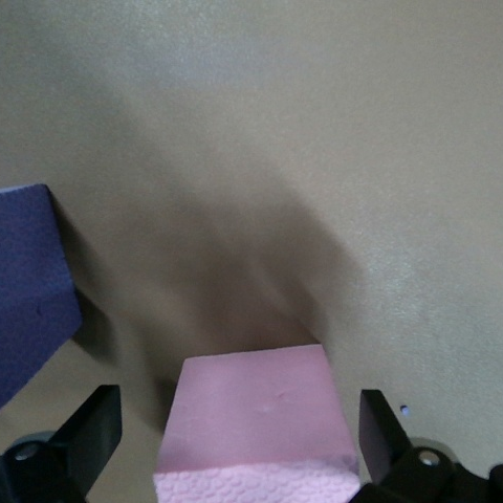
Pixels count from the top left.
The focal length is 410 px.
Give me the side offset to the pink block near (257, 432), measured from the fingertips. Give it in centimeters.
right by 0.8 cm
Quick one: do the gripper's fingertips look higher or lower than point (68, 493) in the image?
higher
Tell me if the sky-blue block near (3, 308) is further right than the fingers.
no
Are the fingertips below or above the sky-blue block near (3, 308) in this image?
below
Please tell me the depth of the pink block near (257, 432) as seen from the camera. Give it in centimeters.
12.4 cm
